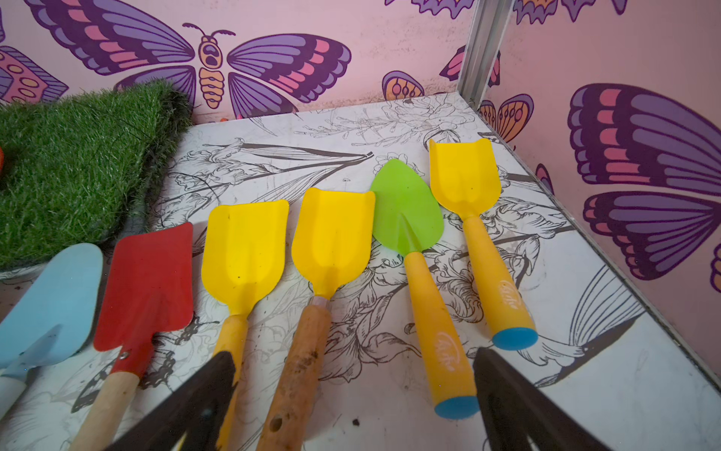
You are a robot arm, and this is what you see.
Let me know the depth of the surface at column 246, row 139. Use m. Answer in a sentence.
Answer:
The distance from the camera to the surface at column 246, row 139 is 0.345 m.
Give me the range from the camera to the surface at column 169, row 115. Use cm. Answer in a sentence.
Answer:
The distance between the lens and the surface at column 169, row 115 is 33.6 cm.
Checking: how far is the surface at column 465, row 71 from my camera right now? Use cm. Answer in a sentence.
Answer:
The camera is separated from the surface at column 465, row 71 by 41.0 cm.
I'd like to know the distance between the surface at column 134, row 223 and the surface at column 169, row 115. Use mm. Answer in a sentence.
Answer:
distance from the surface at column 134, row 223 to the surface at column 169, row 115 is roughly 167 mm
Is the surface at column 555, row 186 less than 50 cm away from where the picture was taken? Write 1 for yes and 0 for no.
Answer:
1
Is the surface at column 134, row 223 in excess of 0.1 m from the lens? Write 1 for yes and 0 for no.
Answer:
1
